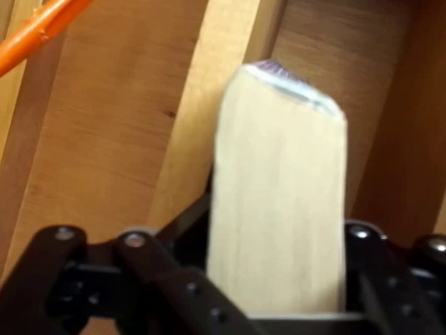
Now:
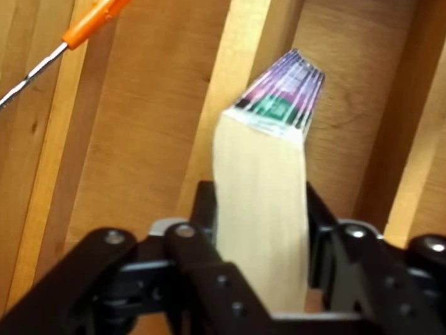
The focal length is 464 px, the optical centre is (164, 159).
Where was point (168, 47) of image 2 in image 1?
[123, 74]
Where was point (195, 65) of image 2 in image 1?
[154, 95]
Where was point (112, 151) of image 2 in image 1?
[55, 193]
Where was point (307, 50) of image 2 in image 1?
hidden
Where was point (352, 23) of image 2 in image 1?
[334, 54]
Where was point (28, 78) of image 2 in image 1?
out of view
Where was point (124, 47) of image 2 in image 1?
[72, 71]
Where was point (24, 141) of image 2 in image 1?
out of view
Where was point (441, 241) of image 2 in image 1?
on the gripper
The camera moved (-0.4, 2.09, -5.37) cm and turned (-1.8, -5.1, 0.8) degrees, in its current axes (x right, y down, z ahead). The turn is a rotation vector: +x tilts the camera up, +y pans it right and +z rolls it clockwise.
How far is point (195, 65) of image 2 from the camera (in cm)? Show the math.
In image 1: (154, 95)
Lens distortion: small
Corrected for the turn = (154, 95) rotated by (1.8, 5.1, -0.8) degrees = (194, 80)
Disparity in y = 80 - 65 = 15 px
Pixels from centre = 80 - 159 = -79 px
Depth = (focal length * move down - pixels from centre * move ahead) / disparity = (464 * 2.09 - (-79) * (-5.37)) / 15 = (969.76 - 424.23) / 15 = 545.53 / 15 = 36.4 cm
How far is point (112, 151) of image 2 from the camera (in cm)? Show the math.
In image 1: (55, 193)
Lens distortion: small
Corrected for the turn = (55, 193) rotated by (1.8, 5.1, -0.8) degrees = (98, 179)
Disparity in y = 179 - 151 = 28 px
Pixels from centre = 179 - 159 = 20 px
Depth = (focal length * move down - pixels from centre * move ahead) / disparity = (464 * 2.09 - 20 * (-5.37)) / 28 = (969.76 - (-107.4)) / 28 = 1077.16 / 28 = 38.5 cm
